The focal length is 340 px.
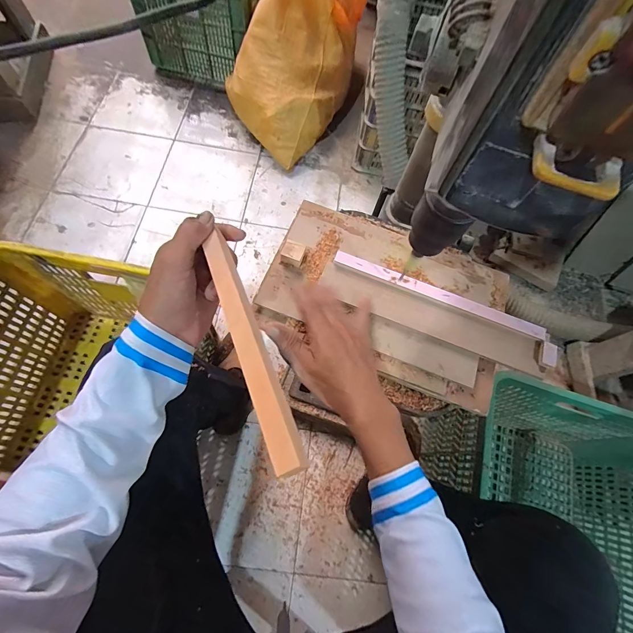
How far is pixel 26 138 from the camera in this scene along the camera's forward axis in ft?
3.44

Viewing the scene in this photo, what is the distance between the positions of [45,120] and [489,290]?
1.40 meters

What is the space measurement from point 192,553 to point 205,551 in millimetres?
16

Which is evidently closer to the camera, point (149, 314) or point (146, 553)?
point (149, 314)

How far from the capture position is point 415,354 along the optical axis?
426mm

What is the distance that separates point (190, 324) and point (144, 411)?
8.7cm

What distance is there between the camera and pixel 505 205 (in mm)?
159

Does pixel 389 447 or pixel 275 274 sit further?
pixel 275 274

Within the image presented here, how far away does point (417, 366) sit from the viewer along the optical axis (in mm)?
420

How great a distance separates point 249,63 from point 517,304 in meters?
1.08

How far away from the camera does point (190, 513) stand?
366 millimetres

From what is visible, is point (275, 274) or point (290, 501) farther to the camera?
point (290, 501)

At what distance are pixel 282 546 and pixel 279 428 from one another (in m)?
0.68

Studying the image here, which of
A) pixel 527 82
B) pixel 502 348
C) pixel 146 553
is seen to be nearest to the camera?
pixel 527 82

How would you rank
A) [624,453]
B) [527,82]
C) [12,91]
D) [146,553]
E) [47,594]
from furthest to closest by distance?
[12,91]
[624,453]
[146,553]
[47,594]
[527,82]

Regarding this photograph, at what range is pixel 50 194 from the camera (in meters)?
0.98

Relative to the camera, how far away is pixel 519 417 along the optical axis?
0.78 m

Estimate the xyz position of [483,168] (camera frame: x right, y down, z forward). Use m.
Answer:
(0.072, -0.064, 0.146)

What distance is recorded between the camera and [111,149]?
1097 millimetres

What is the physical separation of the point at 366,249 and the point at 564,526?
1.279 ft

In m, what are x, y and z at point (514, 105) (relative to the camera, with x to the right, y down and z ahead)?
(0.072, -0.076, 0.122)

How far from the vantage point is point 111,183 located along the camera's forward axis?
1054 millimetres

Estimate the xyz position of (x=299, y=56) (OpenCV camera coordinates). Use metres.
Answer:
(-0.052, -0.802, 1.039)
